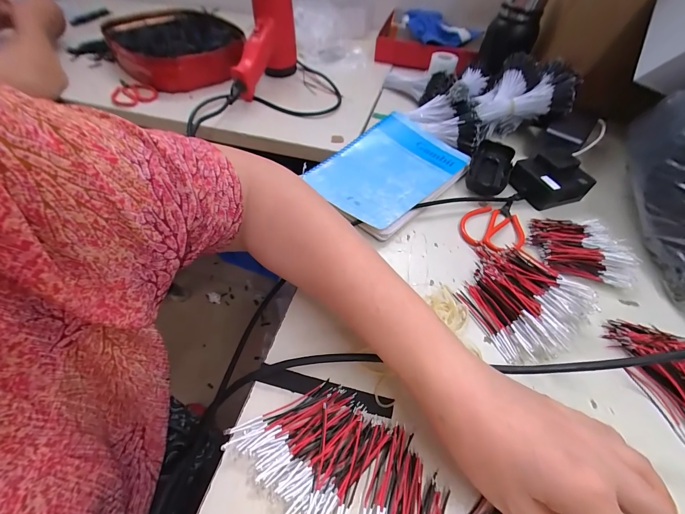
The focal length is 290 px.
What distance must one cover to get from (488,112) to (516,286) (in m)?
0.297

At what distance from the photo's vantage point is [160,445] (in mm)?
286

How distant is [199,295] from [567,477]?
114.3cm

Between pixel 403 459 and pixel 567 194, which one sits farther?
pixel 567 194

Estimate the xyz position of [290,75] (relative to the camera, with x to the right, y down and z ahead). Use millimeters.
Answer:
(-105, -370, 591)

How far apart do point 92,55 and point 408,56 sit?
2.148 ft

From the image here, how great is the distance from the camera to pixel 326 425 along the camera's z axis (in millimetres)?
221

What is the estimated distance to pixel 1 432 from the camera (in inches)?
6.18

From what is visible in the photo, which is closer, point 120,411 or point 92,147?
point 92,147

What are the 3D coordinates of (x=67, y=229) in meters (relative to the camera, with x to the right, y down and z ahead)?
(-0.149, -0.015, 0.158)

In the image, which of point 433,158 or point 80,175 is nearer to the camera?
point 80,175

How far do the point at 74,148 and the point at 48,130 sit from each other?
1.2 cm

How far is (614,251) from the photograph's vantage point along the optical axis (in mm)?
323

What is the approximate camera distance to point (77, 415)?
0.207m

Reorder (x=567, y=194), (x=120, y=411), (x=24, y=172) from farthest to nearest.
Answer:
(x=567, y=194), (x=120, y=411), (x=24, y=172)

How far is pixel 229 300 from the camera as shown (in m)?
1.090

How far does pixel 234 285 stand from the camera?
1.119 m

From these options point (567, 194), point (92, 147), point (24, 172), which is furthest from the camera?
point (567, 194)

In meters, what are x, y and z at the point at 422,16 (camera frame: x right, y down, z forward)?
(0.182, -0.544, 0.656)

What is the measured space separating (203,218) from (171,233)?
0.076 feet

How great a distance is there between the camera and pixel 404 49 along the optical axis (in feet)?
2.008

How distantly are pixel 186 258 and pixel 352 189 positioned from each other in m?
0.226

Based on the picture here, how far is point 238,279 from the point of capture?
1133mm
